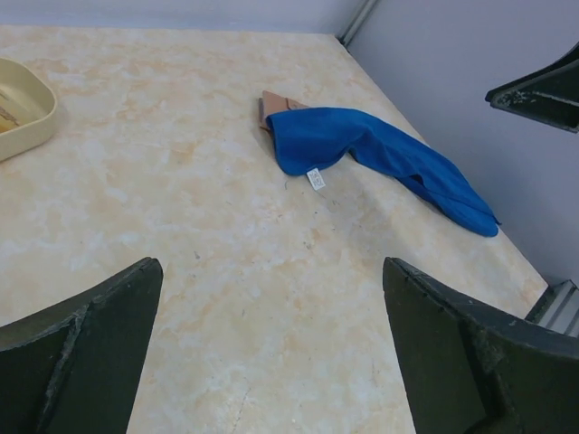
### Depth check: which is nearer the camera, pixel 268,41 or pixel 426,108?
pixel 268,41

### What's the distance between pixel 37,33 and pixel 90,402?
about 57.9 centimeters

### Distance of pixel 37,33 from the lens?
about 50.0 centimeters

### Give the depth of pixel 206,304 relative to the camera.
about 40.7 centimeters

### From this vantage point, how far off is pixel 4,158?
about 38.6 centimeters

### Between pixel 393,288 and pixel 90,402, which is at greater depth?
pixel 393,288

### Q: distance between pixel 268,41 and pixel 4,158?
about 54.0 centimeters

### how far is pixel 206,304 from pixel 393,288 in real life
about 30.4 centimeters

